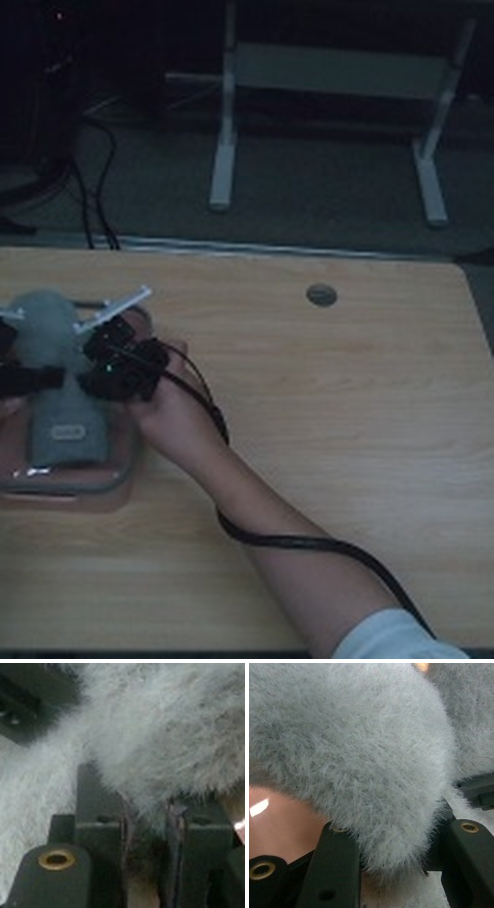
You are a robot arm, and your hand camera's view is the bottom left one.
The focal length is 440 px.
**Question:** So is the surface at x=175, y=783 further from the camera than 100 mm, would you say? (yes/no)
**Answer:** No.

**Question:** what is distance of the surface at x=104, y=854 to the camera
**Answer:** 77 mm.

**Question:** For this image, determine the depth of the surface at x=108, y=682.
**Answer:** 95 mm.

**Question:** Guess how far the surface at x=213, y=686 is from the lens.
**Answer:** 78 mm.

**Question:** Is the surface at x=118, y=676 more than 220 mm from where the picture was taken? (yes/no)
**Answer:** No.

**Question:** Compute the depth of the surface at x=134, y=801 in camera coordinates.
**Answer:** 92 mm.

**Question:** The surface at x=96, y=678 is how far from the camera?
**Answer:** 96 mm.

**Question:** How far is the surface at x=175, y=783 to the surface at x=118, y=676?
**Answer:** 27 mm.

